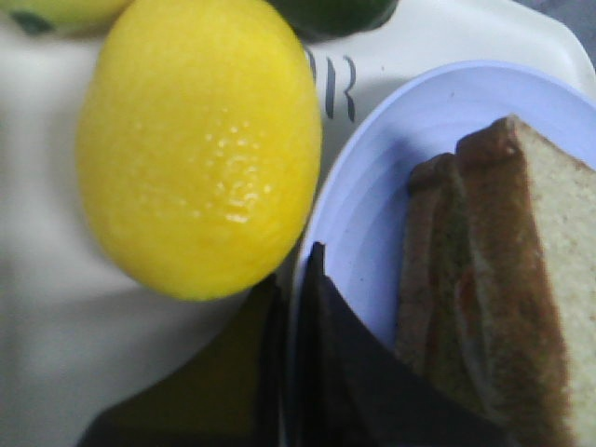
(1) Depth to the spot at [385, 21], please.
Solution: 6.9 inches
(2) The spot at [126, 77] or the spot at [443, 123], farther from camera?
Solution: the spot at [443, 123]
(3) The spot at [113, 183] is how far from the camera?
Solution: 3.6 inches
